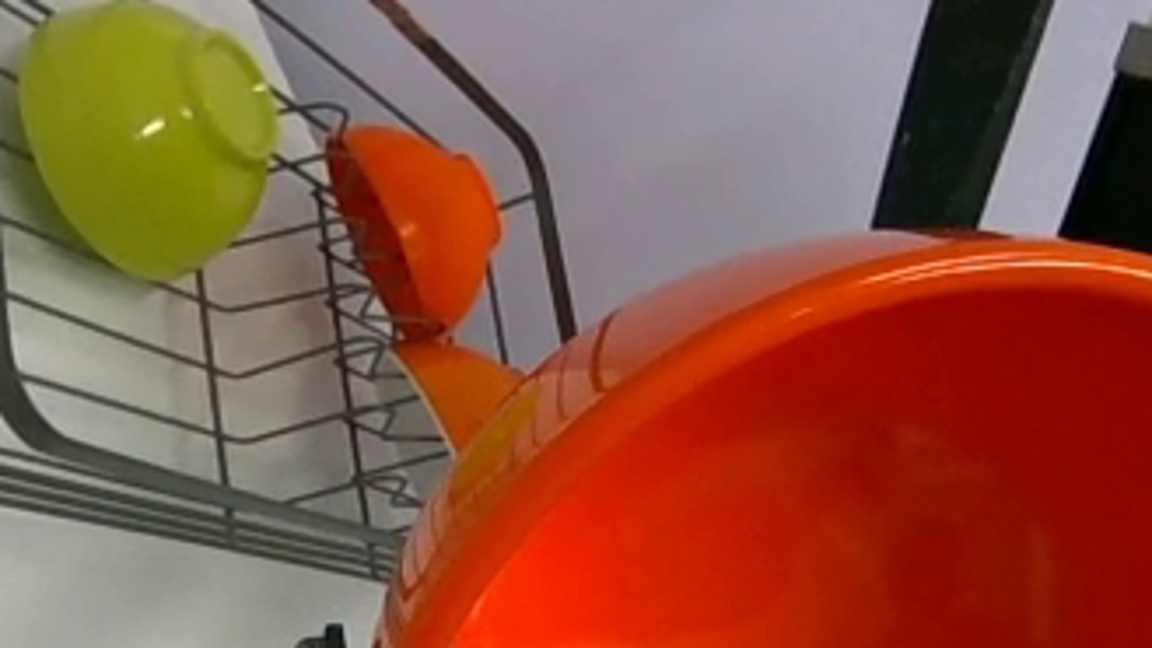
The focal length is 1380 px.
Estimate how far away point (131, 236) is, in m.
0.519
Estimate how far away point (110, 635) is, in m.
0.507
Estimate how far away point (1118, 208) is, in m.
0.270
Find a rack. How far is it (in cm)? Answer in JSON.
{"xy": [225, 408], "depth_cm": 60.4}
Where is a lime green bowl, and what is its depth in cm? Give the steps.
Position in the image: (148, 110)
Endpoints: (93, 7), (216, 255)
Apparent size = √((216 - 93)² + (255 - 7)²) = 277 px
Physical size ≈ 10.1 cm
Depth = focal length × physical size / apparent size = 1380 × 10.1 / 277 = 50.3 cm
